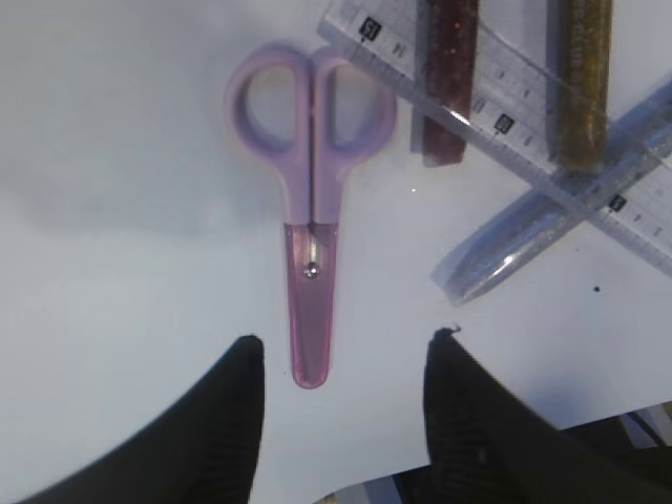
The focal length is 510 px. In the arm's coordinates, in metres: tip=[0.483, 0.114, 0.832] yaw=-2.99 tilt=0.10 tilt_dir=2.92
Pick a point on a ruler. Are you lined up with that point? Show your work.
Ruler: at (626, 200)
Going straight down, the gripper lands at: (327, 253)
Error right in the image ~ 0.100 m
Error up in the image ~ 0.019 m
Image right, in the arm's axes = (cos(yaw), sin(yaw)) = (cos(-2.99), sin(-2.99)) = (-0.989, -0.151)
Image up, in the arm's axes = (-sin(yaw), cos(yaw)) = (0.151, -0.989)
Move = error right * image right + error up * image up = 0.100 * (-0.989, -0.151) + 0.019 * (0.151, -0.989) = (-0.096, -0.034) m
Goal = tip + move = (0.483, 0.114) + (-0.096, -0.034) = (0.387, 0.080) m
Length of the move = sqrt((-0.096)**2 + (-0.034)**2) = 0.102 m
Lined up (within 0.02 m)? 0.102 >= 0.02, so no
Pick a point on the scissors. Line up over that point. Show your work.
Scissors: at (313, 167)
Going straight down, the gripper lands at: (327, 253)
Error right in the image ~ -0.005 m
Error up in the image ~ 0.030 m
Image right, in the arm's axes = (cos(yaw), sin(yaw)) = (cos(-2.99), sin(-2.99)) = (-0.989, -0.151)
Image up, in the arm's axes = (-sin(yaw), cos(yaw)) = (0.151, -0.989)
Move = error right * image right + error up * image up = -0.005 * (-0.989, -0.151) + 0.030 * (0.151, -0.989) = (0.009, -0.029) m
Goal = tip + move = (0.483, 0.114) + (0.009, -0.029) = (0.492, 0.085) m
Length of the move = sqrt(0.009**2 + (-0.029)**2) = 0.030 m
Already lined up (within 0.02 m)? 0.030 >= 0.02, so no
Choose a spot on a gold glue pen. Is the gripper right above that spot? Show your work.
Gold glue pen: at (584, 18)
Going straight down, the gripper lands at: (327, 253)
Error right in the image ~ 0.076 m
Error up in the image ~ 0.075 m
Image right, in the arm's axes = (cos(yaw), sin(yaw)) = (cos(-2.99), sin(-2.99)) = (-0.989, -0.151)
Image up, in the arm's axes = (-sin(yaw), cos(yaw)) = (0.151, -0.989)
Move = error right * image right + error up * image up = 0.076 * (-0.989, -0.151) + 0.075 * (0.151, -0.989) = (-0.064, -0.086) m
Goal = tip + move = (0.483, 0.114) + (-0.064, -0.086) = (0.419, 0.028) m
Length of the move = sqrt((-0.064)**2 + (-0.086)**2) = 0.107 m
Lined up (within 0.02 m)? 0.107 >= 0.02, so no
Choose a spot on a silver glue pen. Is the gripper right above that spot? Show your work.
Silver glue pen: at (515, 238)
Going straight down, the gripper lands at: (327, 253)
Error right in the image ~ 0.065 m
Error up in the image ~ 0.004 m
Image right, in the arm's axes = (cos(yaw), sin(yaw)) = (cos(-2.99), sin(-2.99)) = (-0.989, -0.151)
Image up, in the arm's axes = (-sin(yaw), cos(yaw)) = (0.151, -0.989)
Move = error right * image right + error up * image up = 0.065 * (-0.989, -0.151) + 0.004 * (0.151, -0.989) = (-0.064, -0.014) m
Goal = tip + move = (0.483, 0.114) + (-0.064, -0.014) = (0.419, 0.100) m
Length of the move = sqrt((-0.064)**2 + (-0.014)**2) = 0.066 m
Lined up (within 0.02 m)? 0.066 >= 0.02, so no
